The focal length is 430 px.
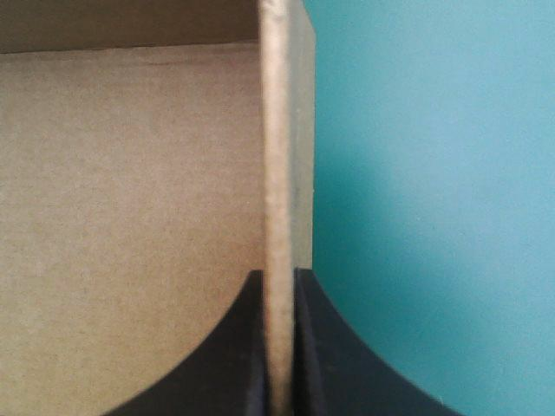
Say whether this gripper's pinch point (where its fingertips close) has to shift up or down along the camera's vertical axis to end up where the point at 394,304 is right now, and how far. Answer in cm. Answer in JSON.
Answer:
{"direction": "down", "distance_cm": 3.5}

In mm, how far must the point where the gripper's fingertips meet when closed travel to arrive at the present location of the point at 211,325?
64

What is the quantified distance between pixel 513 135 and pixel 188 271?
0.632 feet

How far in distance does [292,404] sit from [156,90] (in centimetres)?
12.0

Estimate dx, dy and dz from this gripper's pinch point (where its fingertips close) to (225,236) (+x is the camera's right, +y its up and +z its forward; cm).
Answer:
(-2.1, 1.3, 4.6)

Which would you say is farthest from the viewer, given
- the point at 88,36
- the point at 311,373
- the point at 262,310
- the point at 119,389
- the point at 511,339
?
the point at 511,339

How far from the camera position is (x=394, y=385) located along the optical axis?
6.8cm

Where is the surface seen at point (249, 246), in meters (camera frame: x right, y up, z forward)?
(-0.011, -0.023, 0.169)

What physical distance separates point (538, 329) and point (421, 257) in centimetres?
6.6

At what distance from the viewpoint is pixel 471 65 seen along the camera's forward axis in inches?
10.05

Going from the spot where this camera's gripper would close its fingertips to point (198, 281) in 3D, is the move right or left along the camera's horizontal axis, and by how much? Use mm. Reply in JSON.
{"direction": "left", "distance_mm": 33}

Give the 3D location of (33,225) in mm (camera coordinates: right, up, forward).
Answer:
(-98, -15, 174)

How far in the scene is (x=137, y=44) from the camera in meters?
0.158

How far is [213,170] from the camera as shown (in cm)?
16.5

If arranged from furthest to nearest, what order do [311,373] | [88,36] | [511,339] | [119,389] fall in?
[511,339] → [119,389] → [88,36] → [311,373]

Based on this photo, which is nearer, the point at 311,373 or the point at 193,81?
the point at 311,373

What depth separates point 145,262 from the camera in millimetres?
172

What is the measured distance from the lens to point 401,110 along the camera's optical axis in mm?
265

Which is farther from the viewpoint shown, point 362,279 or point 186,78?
point 362,279

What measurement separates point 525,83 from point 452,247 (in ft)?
0.333

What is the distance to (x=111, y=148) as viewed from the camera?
0.168 meters

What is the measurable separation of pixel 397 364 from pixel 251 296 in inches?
6.86

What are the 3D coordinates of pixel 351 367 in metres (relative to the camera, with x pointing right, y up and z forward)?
(0.013, -0.031, 0.073)

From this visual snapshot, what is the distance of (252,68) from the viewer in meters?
0.160

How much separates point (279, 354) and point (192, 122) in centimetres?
10.2

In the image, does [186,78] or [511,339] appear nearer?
[186,78]

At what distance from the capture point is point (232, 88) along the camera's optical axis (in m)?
0.161
